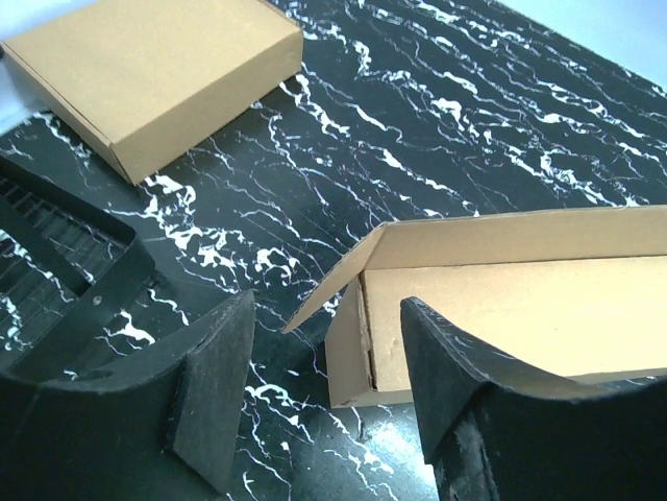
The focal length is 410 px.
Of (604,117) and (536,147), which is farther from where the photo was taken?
(604,117)

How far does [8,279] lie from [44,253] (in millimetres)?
165

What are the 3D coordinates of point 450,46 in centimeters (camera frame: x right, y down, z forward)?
(16.7, -29.9, 58.1)

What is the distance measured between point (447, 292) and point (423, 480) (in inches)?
8.26

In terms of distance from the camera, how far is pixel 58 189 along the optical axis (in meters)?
0.353

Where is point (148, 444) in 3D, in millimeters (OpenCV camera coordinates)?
(-33, 33, 71)

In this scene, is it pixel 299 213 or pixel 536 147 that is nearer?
pixel 299 213

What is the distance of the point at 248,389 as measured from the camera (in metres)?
0.350

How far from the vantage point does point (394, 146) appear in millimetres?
486

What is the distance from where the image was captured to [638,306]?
21.4 cm

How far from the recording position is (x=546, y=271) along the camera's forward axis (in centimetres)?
21.5

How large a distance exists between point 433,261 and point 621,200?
0.415 m

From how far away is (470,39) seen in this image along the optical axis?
23.32 inches

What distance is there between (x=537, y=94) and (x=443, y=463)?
1.927 ft

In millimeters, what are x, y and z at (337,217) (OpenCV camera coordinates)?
(2, -39, 435)

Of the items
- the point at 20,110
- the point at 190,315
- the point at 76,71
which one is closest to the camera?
the point at 190,315

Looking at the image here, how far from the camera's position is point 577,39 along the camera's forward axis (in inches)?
24.51

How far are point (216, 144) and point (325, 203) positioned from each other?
144 mm

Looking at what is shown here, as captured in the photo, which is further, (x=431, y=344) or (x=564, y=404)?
(x=431, y=344)

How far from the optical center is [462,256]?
0.664 ft

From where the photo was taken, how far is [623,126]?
1.783 ft

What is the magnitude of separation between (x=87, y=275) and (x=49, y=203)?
0.297ft

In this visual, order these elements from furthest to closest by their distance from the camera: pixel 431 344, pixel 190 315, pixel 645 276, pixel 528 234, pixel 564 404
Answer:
pixel 190 315
pixel 645 276
pixel 528 234
pixel 431 344
pixel 564 404
